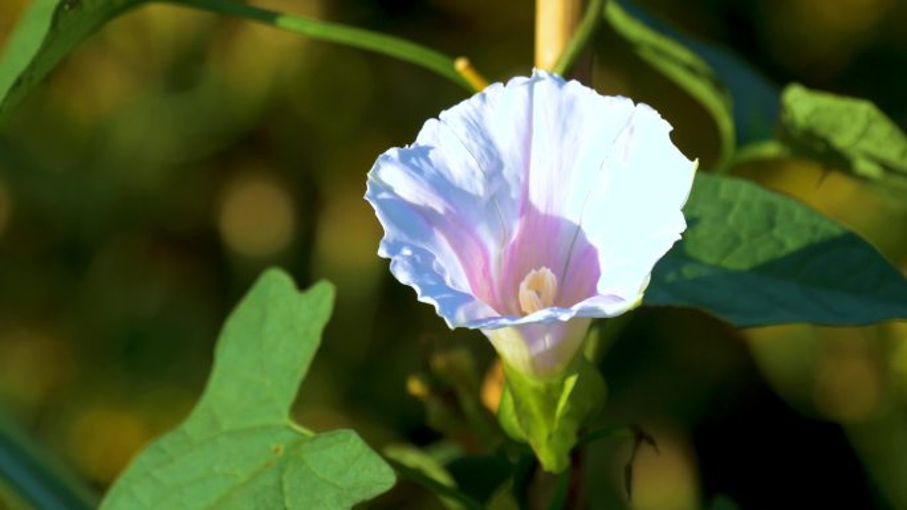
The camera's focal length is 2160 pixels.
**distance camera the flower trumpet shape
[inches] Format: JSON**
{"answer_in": 13.4}

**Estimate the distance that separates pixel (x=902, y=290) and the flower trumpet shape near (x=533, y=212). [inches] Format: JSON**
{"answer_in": 2.9}

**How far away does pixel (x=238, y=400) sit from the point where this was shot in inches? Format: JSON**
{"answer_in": 14.9}

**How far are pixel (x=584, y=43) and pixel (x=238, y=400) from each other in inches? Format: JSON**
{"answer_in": 3.4}

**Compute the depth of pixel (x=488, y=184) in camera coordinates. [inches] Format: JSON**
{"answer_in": 13.2}

